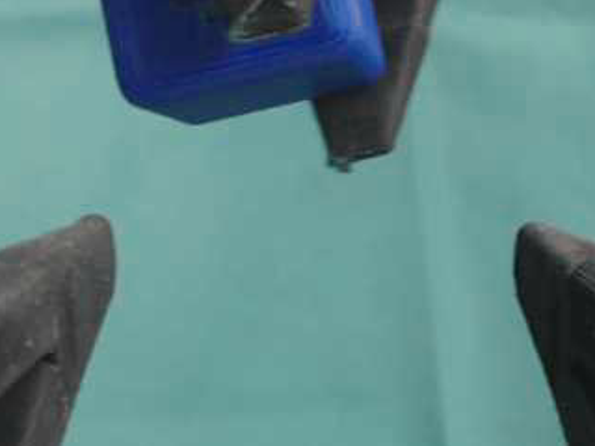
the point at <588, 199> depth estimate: 0.544 meters
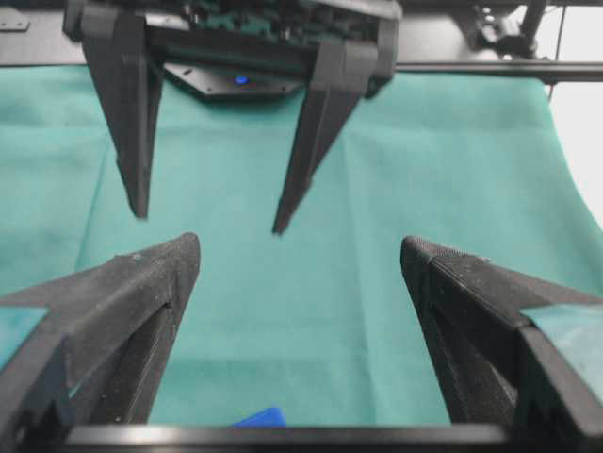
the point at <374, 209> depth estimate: 0.547 meters
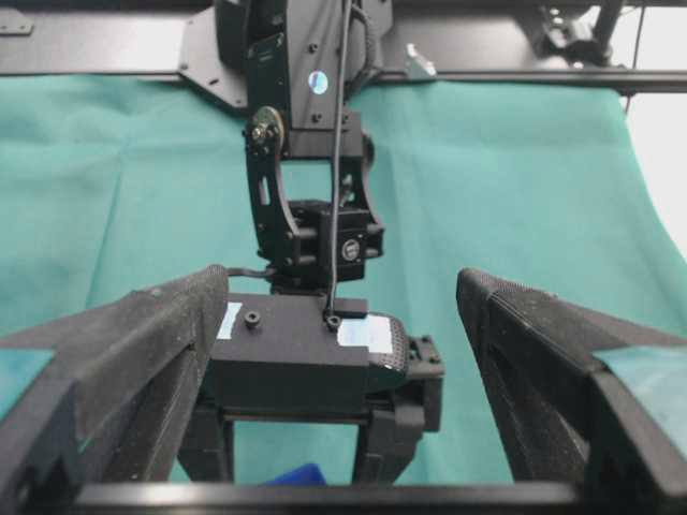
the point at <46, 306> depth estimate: 0.495 meters
